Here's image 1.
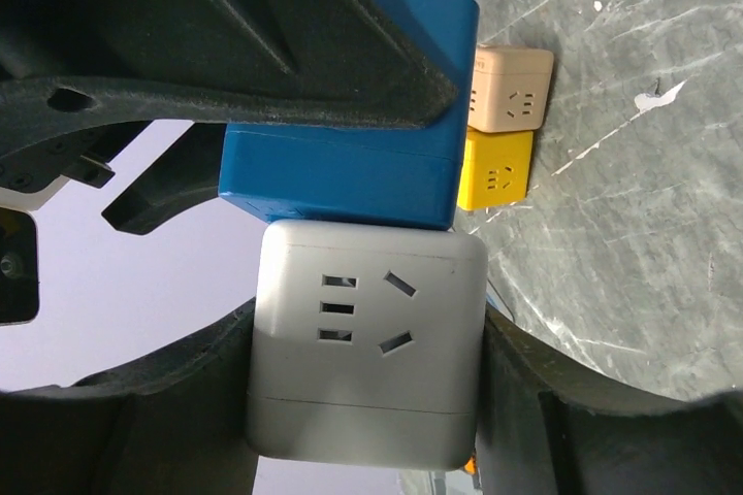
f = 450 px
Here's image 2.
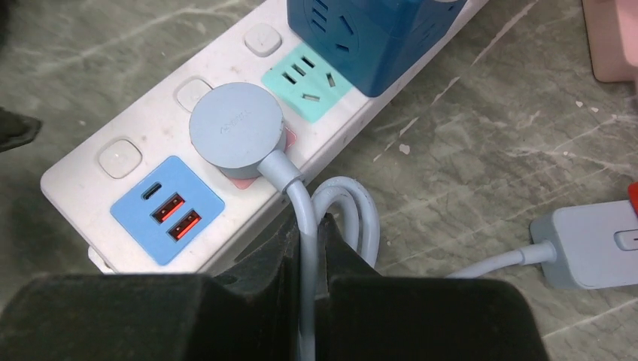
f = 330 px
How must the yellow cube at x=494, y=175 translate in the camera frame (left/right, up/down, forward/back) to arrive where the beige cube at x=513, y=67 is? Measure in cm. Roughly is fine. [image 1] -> 0 cm right / 7 cm up / 4 cm back
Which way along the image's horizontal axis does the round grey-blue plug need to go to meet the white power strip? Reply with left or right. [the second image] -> Left
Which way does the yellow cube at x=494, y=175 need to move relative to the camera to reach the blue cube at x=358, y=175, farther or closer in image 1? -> Closer
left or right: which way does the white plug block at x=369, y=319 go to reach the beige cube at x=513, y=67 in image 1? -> Right
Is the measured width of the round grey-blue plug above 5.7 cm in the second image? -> No
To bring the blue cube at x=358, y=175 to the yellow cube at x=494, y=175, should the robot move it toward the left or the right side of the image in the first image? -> Right
